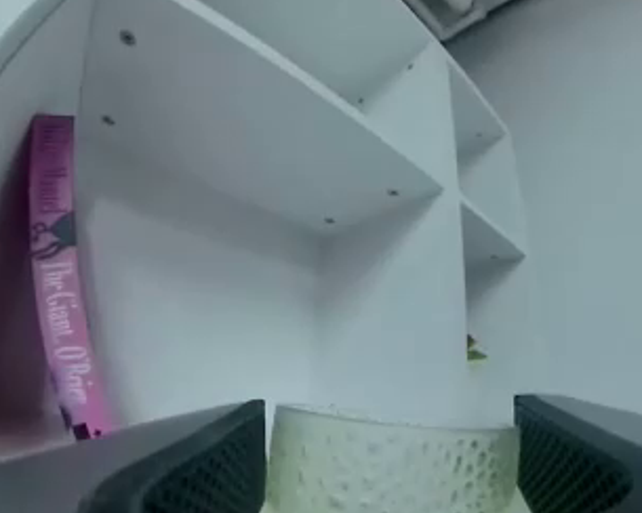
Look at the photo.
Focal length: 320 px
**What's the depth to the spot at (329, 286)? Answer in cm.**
48.3 cm

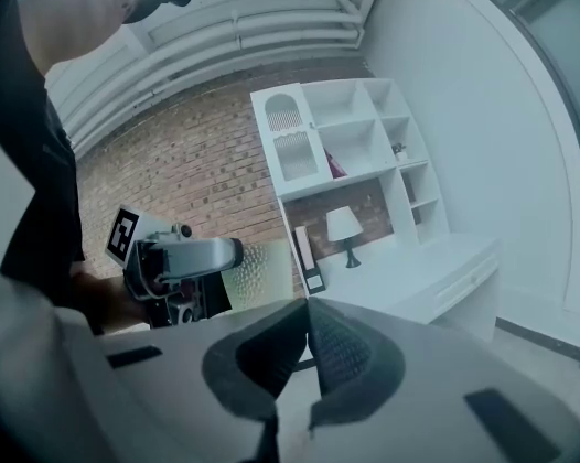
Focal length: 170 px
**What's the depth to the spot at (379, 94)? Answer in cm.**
89.3 cm

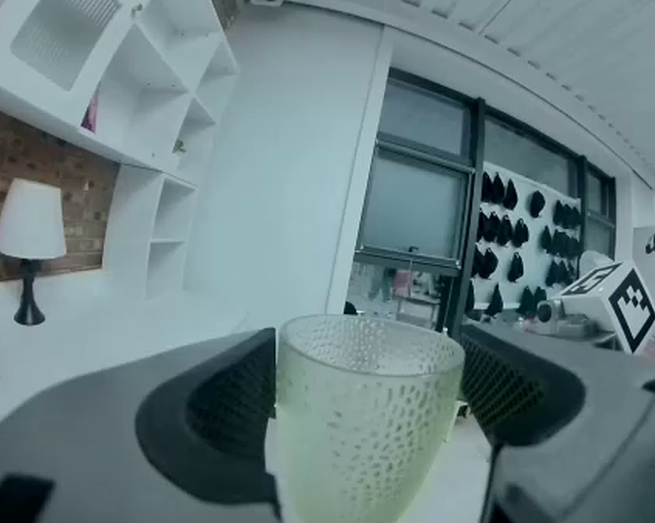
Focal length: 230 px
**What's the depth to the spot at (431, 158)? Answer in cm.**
146.7 cm

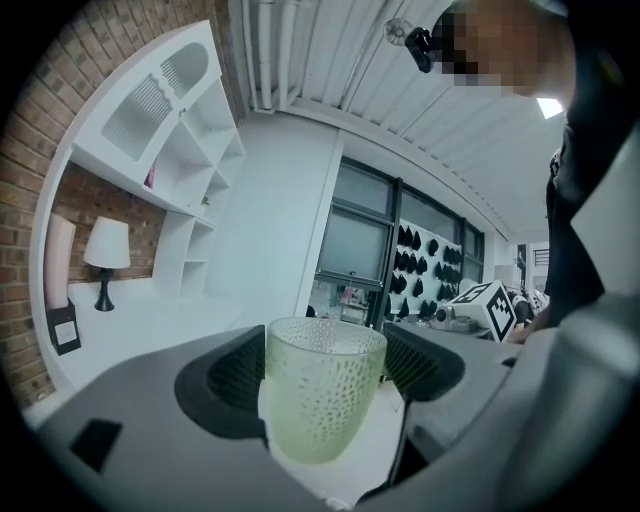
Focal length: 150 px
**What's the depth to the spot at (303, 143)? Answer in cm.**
131.4 cm

